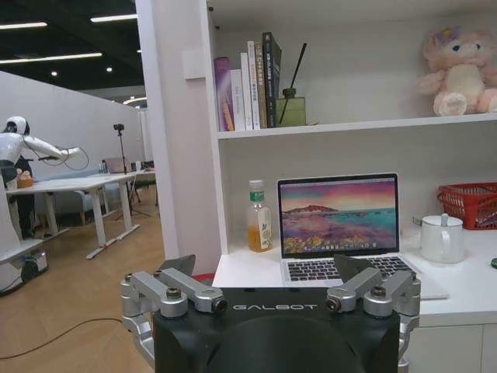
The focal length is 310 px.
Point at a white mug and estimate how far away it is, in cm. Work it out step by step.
Location: (442, 237)
Edge pixels: (442, 214), (442, 263)
Size in pixels = 263 - 214 = 49 px
Real size: about 11.5 cm
Distance = focal length * real size / size in pixels = 310 * 11.5 / 49 = 72.8 cm
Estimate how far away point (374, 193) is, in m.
0.759
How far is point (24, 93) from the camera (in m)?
4.057
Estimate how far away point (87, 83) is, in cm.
610.2
